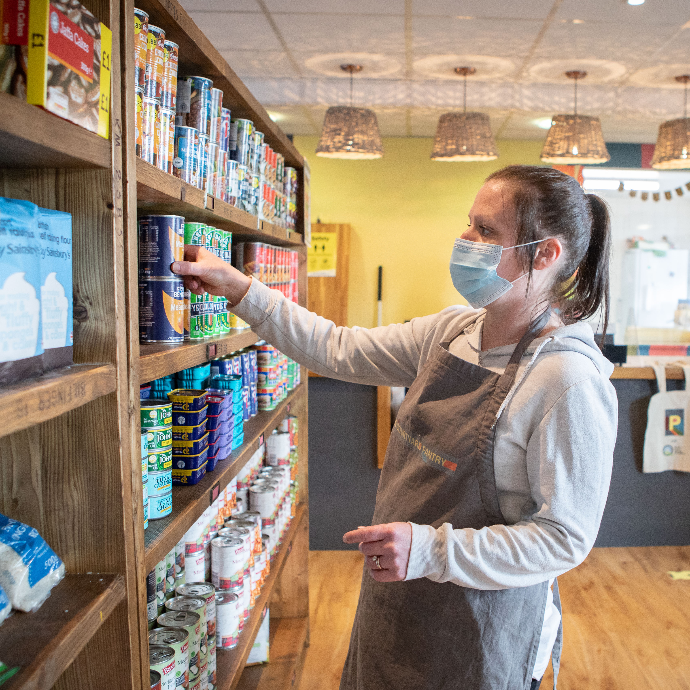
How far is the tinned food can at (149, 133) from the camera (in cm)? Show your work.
Opposite edges: (150, 97), (147, 162)
True size ≈ 11.0 cm
Size in pixels = √((150 − 147)² + (162 − 97)²) = 65 px
Focal length ≈ 730 px
Distance from the camera = focal length × true size / size in pixels = 730 × 11.0 / 65 = 123.5 cm
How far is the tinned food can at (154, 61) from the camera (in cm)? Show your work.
Opposite edges: (158, 27), (151, 97)
True size ≈ 12.0 cm
Size in pixels = √((158 − 151)² + (97 − 27)²) = 70 px
Distance from the camera = focal length × true size / size in pixels = 730 × 12.0 / 70 = 125.1 cm
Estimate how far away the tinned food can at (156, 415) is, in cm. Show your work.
Opposite edges: (140, 413), (172, 413)
True size ≈ 5.5 cm
Size in pixels = 172 − 140 = 32 px
Distance from the camera = focal length × true size / size in pixels = 730 × 5.5 / 32 = 125.5 cm
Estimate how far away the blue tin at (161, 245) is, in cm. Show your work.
Opposite edges: (161, 214), (161, 276)
True size ≈ 11.0 cm
Size in pixels = 276 − 214 = 62 px
Distance from the camera = focal length × true size / size in pixels = 730 × 11.0 / 62 = 129.5 cm
